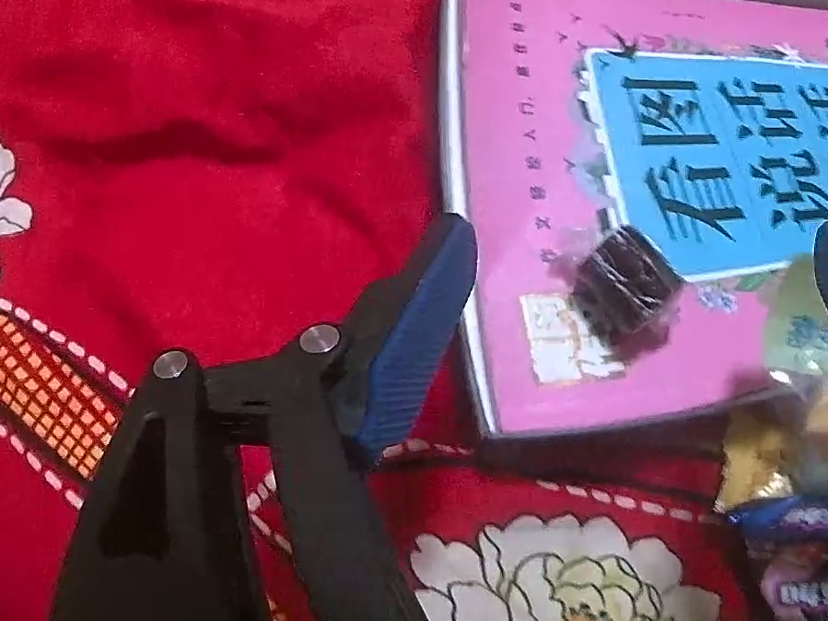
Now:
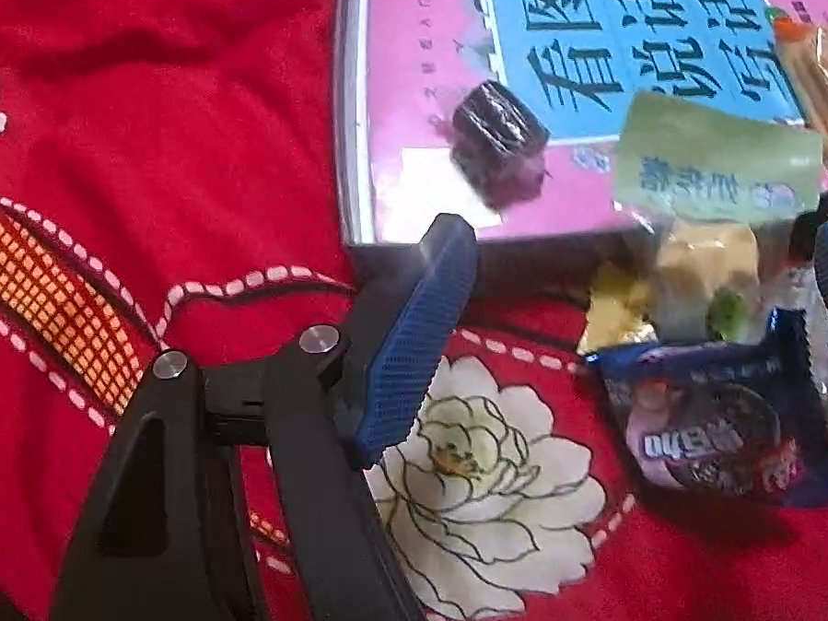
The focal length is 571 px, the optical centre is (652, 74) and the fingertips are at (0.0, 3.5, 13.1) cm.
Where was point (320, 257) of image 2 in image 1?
[434, 424]
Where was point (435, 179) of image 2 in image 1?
[556, 331]
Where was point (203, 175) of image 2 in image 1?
[282, 319]
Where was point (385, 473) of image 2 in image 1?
out of view
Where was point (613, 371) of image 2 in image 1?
[758, 532]
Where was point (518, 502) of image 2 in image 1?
out of view
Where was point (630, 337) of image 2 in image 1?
[765, 491]
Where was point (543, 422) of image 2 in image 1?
[672, 571]
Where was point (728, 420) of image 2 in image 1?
out of view
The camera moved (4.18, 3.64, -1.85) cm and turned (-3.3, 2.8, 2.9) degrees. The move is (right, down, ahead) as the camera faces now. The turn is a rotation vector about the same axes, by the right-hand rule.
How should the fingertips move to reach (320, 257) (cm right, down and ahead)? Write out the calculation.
Match in image 1: (434, 424)
Lens distortion: too large to triangulate
Depth ≈ 15.4 cm
Right of the camera ≈ -10.7 cm
Down from the camera ≈ 5.9 cm
From the fingertips = (right, down, depth) − fingertips = (-10.7, 5.9, 15.4) − (0.0, 3.5, 13.1) = (-10.7, 2.4, 2.3) cm
Between the fingers? no
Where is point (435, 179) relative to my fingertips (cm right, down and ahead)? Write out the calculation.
Match in image 1: (556, 331)
Lens distortion: too large to triangulate
Depth ≈ 19.2 cm
Right of the camera ≈ -7.8 cm
Down from the camera ≈ 3.8 cm
From the fingertips = (right, down, depth) − fingertips = (-7.8, 3.8, 19.2) − (0.0, 3.5, 13.1) = (-7.8, 0.3, 6.1) cm
Between the fingers? no
